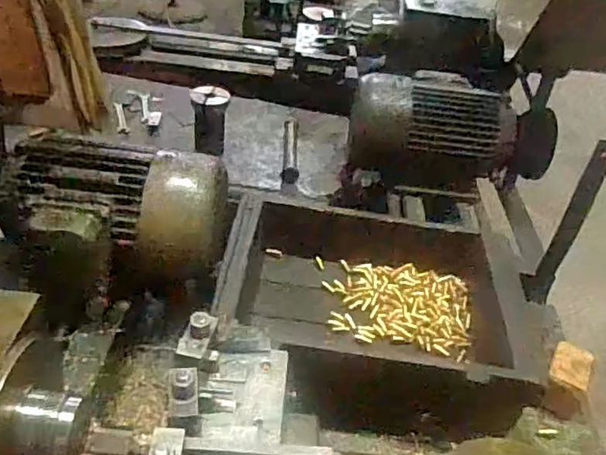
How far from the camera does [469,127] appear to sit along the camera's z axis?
1.03m

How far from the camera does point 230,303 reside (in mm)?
762

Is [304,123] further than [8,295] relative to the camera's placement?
Yes

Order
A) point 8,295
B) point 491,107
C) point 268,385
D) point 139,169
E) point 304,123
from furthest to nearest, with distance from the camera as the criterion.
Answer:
point 304,123 → point 491,107 → point 139,169 → point 268,385 → point 8,295

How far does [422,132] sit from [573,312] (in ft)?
4.62

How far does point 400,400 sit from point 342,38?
2.709 ft

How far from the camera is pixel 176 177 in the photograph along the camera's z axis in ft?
2.44

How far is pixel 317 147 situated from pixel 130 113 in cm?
37.7

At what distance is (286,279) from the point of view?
945 mm

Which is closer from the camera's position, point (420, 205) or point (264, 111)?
point (420, 205)

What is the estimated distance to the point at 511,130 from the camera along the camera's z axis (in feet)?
3.39

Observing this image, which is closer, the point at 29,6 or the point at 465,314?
the point at 29,6

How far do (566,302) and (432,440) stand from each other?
155.4 cm

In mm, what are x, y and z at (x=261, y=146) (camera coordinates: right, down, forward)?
(-80, -154, 1118)

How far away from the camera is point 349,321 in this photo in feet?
2.92

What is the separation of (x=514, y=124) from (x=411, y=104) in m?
0.19

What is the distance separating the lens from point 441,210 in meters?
1.04

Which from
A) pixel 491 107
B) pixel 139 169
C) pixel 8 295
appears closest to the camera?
pixel 8 295

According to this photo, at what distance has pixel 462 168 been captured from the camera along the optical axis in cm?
104.2

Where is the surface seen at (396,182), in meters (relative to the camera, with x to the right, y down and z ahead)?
(0.163, -0.078, 1.030)

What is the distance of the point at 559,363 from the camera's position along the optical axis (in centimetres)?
85.6

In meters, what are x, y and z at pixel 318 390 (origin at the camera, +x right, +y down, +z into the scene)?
(0.021, 0.222, 0.801)

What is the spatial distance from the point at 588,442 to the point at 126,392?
2.129ft
